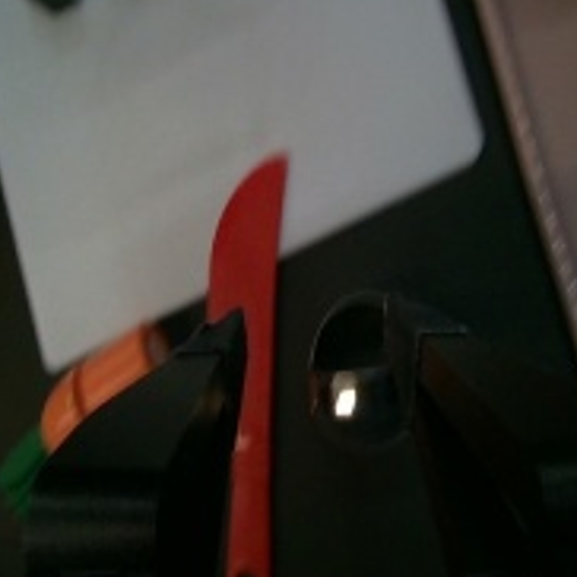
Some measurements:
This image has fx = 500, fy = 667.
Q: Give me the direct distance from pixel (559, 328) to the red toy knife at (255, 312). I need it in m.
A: 0.155
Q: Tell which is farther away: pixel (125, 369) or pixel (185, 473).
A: pixel (125, 369)
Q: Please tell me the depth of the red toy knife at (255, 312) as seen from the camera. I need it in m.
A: 0.273
